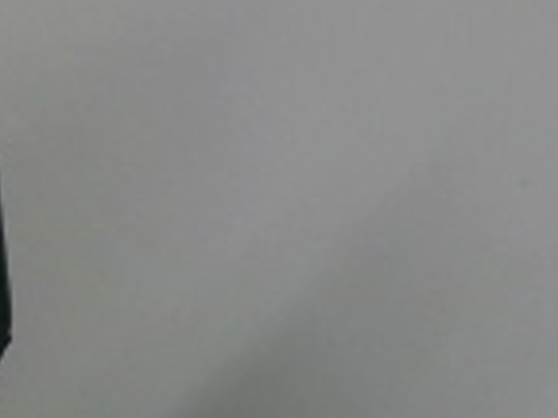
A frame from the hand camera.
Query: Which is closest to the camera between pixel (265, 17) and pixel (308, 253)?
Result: Pixel (308, 253).
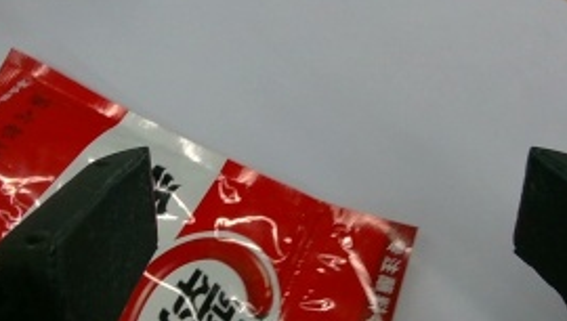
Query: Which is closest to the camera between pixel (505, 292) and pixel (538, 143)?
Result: Pixel (505, 292).
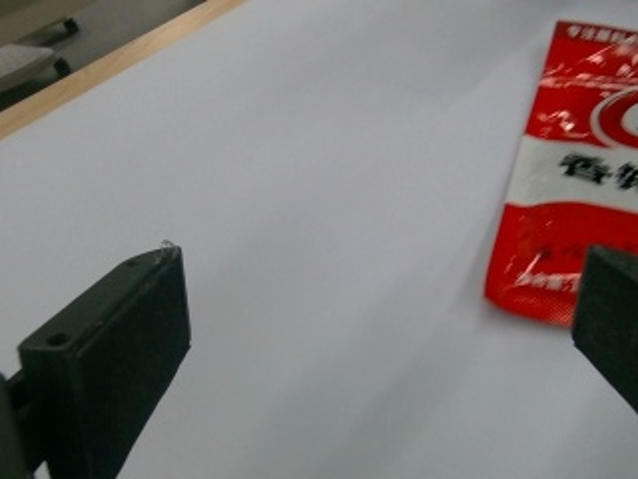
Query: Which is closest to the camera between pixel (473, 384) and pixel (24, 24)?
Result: Pixel (473, 384).
